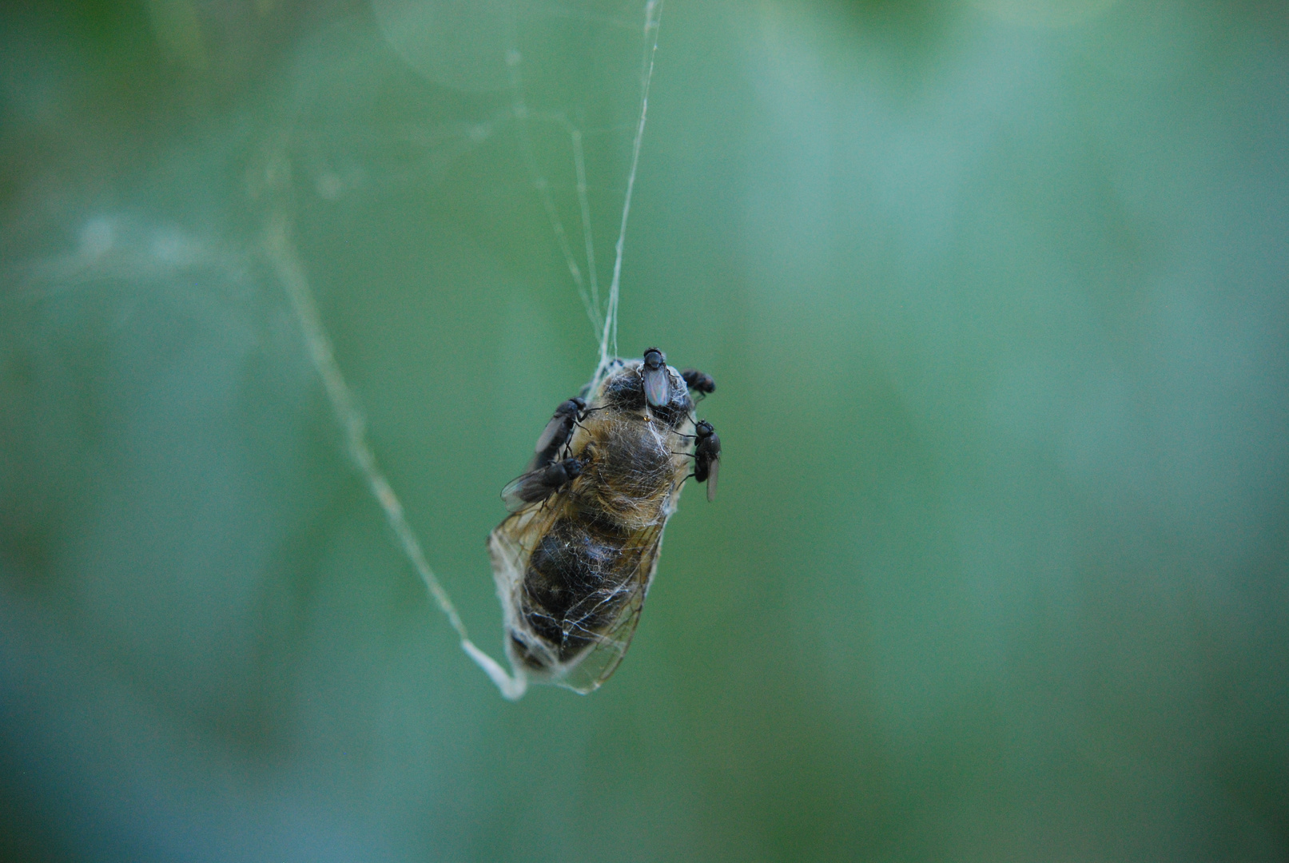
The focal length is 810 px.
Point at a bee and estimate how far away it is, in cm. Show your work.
Position in the image: (594, 523)
Opposite edges: (535, 678), (659, 351)
Size in the image = √((659 − 535)² + (678 − 351)²) = 350 px
Real size ≈ 1.3 cm
Depth = focal length × real size / size in the image = 810 × 1.3 / 350 = 3.0 cm
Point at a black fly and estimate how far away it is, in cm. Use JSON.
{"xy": [706, 456], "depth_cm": 3.0}
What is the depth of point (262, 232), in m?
0.043
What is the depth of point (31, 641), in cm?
4.1
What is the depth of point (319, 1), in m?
0.041
